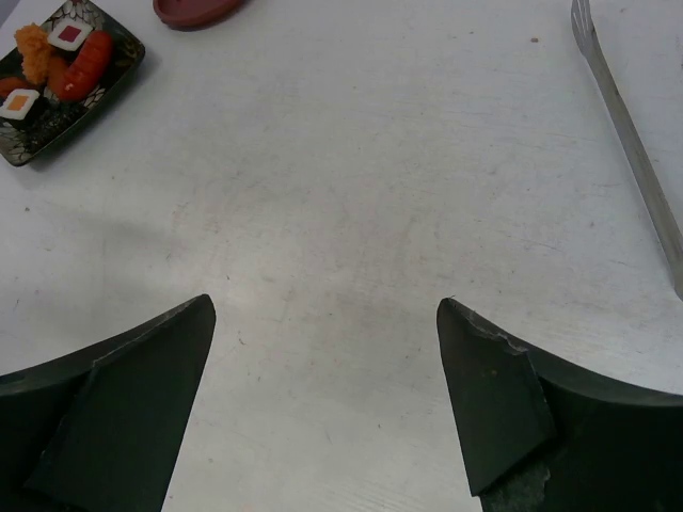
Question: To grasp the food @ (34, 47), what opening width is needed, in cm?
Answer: 3.3 cm.

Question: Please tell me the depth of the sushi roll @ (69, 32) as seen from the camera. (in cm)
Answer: 47.4 cm.

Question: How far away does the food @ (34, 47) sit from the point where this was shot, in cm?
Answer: 48.5 cm.

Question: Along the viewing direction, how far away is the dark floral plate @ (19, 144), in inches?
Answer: 17.9 in.

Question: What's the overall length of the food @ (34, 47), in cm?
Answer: 6.8 cm.

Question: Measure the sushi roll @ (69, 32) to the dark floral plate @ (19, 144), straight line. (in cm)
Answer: 14.2 cm.

